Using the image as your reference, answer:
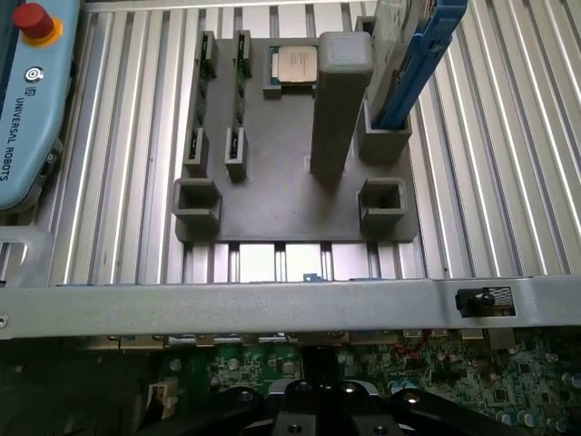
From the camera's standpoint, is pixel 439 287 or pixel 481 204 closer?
pixel 439 287

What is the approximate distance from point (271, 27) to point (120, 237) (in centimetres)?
27.2

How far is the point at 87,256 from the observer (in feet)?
0.994

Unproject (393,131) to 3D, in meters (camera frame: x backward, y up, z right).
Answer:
(-0.291, 0.074, 0.085)

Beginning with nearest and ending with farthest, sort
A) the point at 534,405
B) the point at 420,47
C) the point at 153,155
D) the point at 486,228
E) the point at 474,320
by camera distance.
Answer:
the point at 474,320
the point at 420,47
the point at 534,405
the point at 486,228
the point at 153,155

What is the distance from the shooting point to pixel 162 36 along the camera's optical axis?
385 millimetres

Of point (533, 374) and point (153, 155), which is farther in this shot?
point (153, 155)

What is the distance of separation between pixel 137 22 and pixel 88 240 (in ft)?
0.823

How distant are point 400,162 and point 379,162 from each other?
20 mm

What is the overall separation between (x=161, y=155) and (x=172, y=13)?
182 millimetres

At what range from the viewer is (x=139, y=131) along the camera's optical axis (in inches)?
13.53

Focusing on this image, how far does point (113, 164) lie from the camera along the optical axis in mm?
332

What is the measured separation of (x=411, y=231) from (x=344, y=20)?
0.249m

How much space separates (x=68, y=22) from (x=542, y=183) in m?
0.470

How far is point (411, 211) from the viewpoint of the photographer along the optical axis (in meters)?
0.309

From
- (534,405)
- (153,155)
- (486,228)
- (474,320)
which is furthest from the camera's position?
(153,155)

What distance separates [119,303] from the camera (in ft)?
0.400

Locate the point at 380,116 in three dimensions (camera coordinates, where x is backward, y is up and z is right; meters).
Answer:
(-0.286, 0.085, 0.073)

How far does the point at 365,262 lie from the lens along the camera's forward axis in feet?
0.988

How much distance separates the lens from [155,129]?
345 millimetres

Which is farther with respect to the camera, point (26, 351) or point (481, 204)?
point (481, 204)

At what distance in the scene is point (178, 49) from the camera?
378 millimetres

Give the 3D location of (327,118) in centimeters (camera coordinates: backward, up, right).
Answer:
(-24.1, 7.0, 2.5)
